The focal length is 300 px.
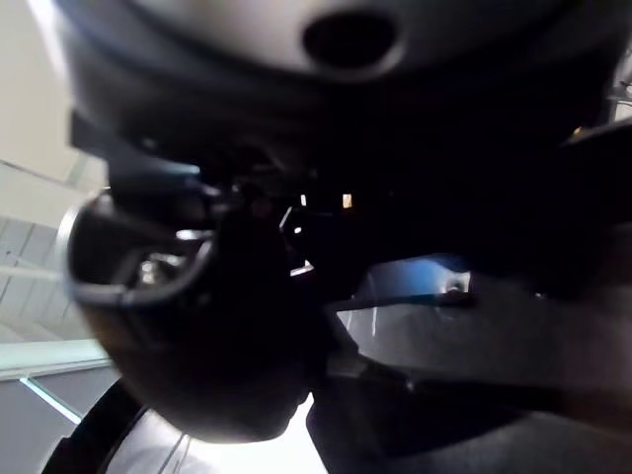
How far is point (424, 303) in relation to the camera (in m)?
0.09

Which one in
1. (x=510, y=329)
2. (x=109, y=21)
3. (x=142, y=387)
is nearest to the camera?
(x=109, y=21)

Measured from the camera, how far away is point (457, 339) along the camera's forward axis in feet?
0.28

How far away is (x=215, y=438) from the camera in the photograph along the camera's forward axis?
0.07m

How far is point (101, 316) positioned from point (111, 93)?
1.40 inches

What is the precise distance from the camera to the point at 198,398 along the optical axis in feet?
0.20

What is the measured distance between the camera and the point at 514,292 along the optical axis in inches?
3.24

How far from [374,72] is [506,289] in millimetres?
71

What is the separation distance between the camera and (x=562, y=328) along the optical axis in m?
0.07

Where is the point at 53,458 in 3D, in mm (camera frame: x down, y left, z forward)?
(105, 131, 141)

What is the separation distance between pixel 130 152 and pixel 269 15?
0.105 ft

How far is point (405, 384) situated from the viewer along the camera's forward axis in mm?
83

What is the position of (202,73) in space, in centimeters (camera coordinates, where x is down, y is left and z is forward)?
(-2.4, 1.7, 4.3)

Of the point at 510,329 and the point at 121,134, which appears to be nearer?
the point at 121,134

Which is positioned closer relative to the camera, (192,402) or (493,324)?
(192,402)

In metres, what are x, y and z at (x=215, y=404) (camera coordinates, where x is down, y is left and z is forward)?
(0.034, 0.022, 0.063)

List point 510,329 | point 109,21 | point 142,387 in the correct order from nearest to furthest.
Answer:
point 109,21 → point 142,387 → point 510,329

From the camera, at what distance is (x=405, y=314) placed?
90 mm

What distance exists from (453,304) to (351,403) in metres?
0.04

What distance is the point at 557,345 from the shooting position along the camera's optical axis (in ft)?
0.23

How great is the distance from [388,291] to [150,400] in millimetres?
65

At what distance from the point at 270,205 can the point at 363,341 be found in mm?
55

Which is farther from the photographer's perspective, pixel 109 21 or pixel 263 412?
pixel 263 412
